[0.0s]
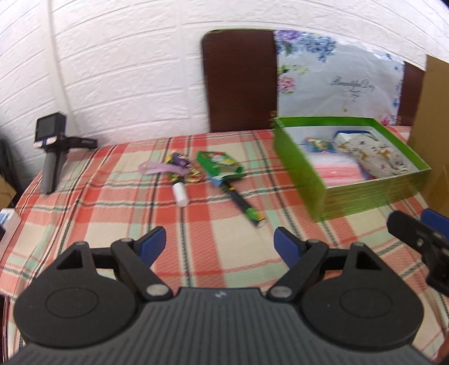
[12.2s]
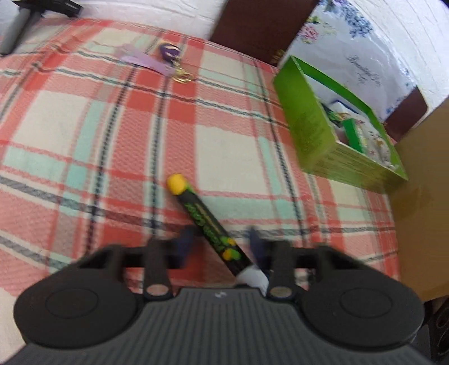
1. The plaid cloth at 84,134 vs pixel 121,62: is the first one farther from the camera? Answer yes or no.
no
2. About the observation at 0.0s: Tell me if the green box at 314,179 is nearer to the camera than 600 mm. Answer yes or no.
yes
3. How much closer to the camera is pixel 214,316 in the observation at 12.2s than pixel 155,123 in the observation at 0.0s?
441 mm
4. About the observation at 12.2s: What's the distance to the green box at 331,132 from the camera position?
210 mm
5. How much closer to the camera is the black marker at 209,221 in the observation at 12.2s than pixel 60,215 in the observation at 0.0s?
145 mm
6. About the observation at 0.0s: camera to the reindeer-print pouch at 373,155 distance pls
281 mm
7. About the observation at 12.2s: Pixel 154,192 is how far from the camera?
167 mm
